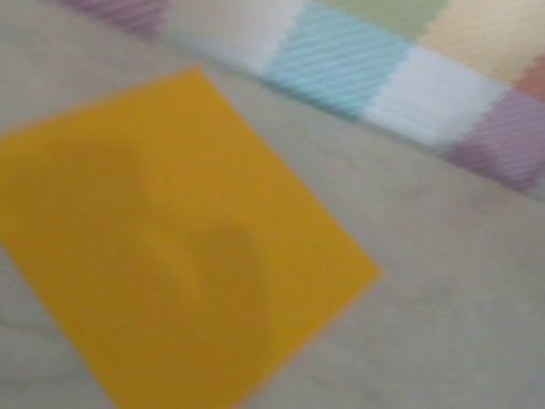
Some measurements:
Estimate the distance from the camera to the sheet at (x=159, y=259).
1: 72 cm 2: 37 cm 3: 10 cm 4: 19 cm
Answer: 2
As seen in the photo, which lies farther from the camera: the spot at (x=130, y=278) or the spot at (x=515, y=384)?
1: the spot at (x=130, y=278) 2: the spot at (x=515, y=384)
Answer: 2
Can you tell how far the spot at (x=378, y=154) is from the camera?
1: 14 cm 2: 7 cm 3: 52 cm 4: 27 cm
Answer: 3
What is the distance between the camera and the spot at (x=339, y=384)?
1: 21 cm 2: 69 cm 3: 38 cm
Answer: 3
